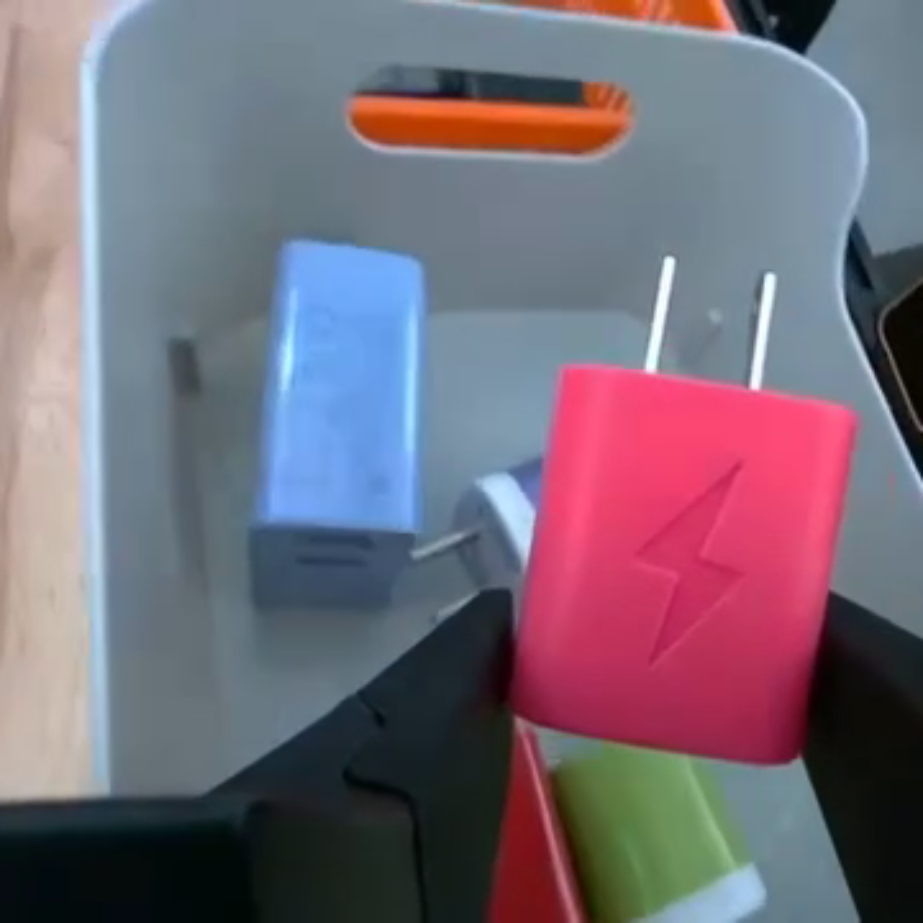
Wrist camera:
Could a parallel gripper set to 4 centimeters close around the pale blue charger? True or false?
true
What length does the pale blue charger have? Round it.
7 centimeters
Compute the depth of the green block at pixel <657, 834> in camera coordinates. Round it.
14 centimeters
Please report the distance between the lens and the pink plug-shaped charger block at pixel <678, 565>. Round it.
9 centimeters
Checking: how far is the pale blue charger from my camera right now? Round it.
14 centimeters
